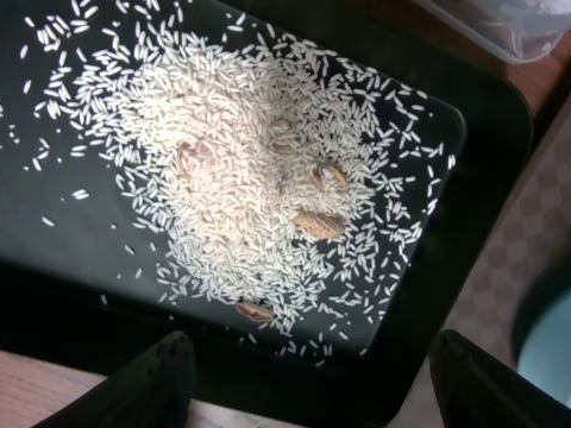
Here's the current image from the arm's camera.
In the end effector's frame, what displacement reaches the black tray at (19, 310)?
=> Left: 13.9 cm, down: 5.0 cm, forward: 7.3 cm
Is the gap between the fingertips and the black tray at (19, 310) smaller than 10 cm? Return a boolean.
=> False
